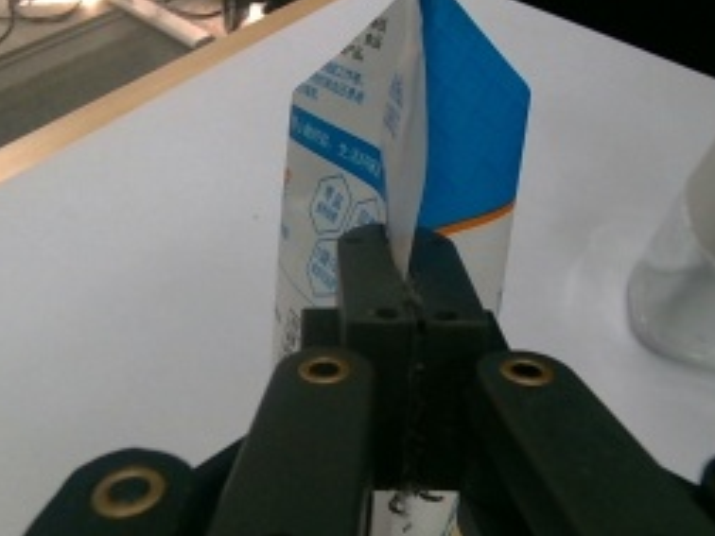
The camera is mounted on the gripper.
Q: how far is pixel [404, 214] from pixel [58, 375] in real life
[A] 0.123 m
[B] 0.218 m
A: [B] 0.218 m
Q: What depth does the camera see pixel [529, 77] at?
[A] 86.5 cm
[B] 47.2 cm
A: [B] 47.2 cm
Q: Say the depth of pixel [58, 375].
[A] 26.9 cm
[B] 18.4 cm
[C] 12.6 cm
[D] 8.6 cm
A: [A] 26.9 cm
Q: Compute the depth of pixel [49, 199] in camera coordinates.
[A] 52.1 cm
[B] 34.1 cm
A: [B] 34.1 cm
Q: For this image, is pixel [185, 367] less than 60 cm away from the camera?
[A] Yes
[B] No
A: [A] Yes
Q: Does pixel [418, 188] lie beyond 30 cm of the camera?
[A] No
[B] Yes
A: [A] No
